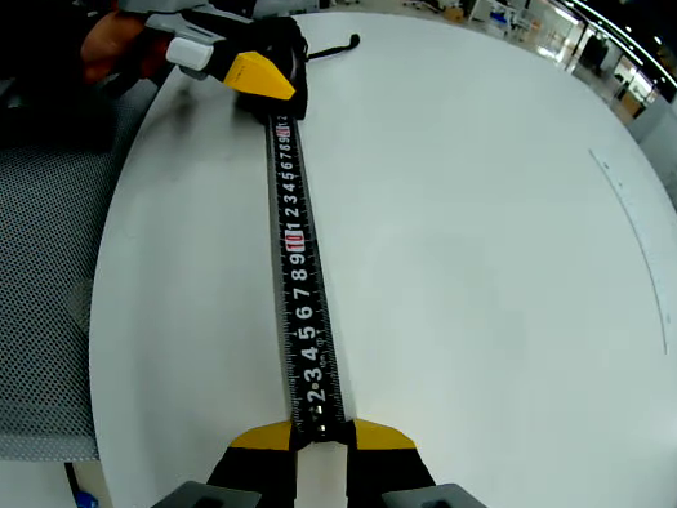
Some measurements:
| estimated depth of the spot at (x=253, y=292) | 5.9 inches. |
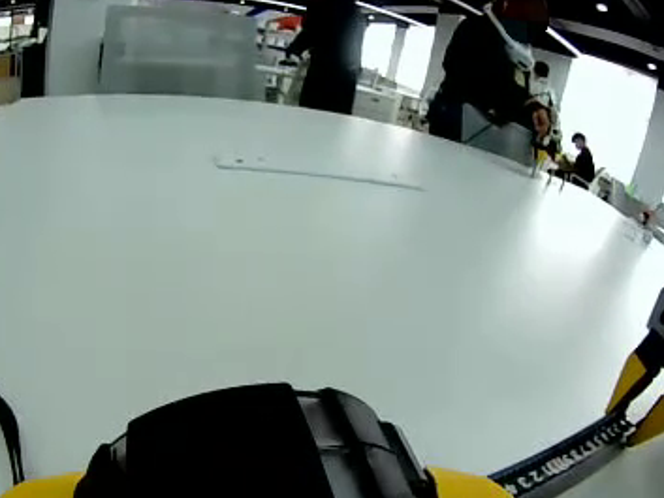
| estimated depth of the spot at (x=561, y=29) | 161.4 inches. |
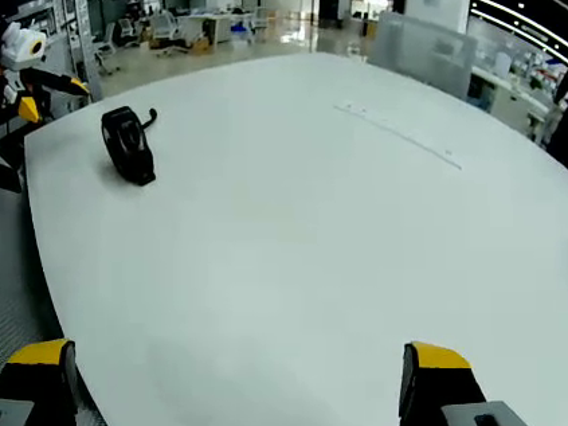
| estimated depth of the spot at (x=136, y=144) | 12.6 inches. |
